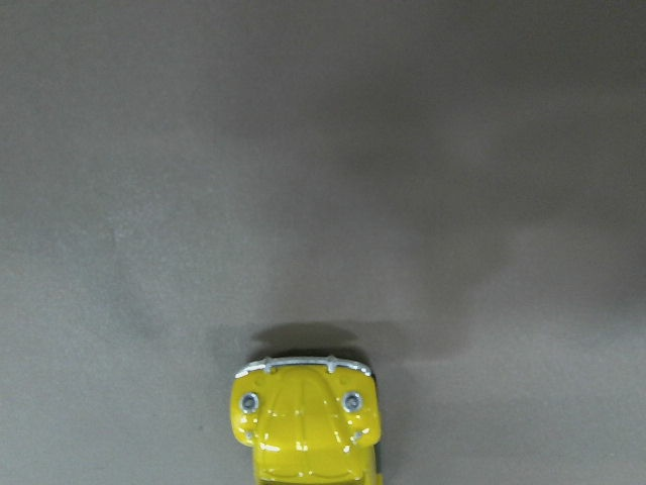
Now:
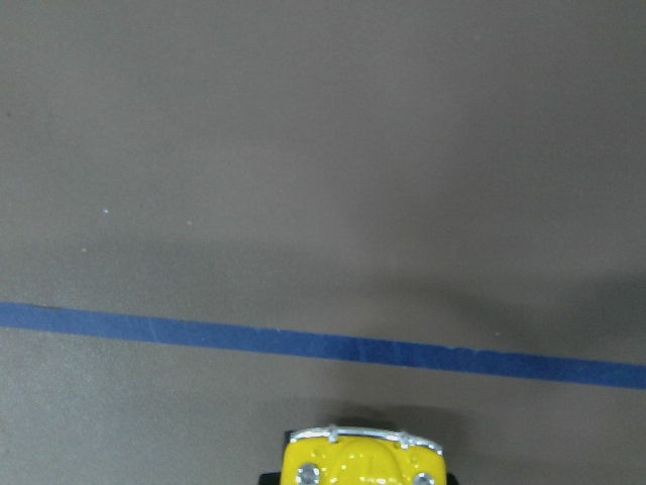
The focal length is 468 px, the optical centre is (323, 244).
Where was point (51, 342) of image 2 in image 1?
out of view
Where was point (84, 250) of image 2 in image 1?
out of view
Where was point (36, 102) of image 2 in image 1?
out of view
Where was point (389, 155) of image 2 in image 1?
out of view
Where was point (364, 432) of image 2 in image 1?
moved
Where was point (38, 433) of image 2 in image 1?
out of view
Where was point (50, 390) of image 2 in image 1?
out of view
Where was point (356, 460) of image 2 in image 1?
moved
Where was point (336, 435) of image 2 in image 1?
moved
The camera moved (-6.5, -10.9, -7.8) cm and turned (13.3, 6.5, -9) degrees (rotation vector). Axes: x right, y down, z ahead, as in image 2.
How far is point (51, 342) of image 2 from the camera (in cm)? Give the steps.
Match in image 1: out of view, so can't triangulate
Depth ≈ 16.1 cm
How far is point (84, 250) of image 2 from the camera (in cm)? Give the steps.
Match in image 1: out of view, so can't triangulate
Depth ≈ 14.8 cm
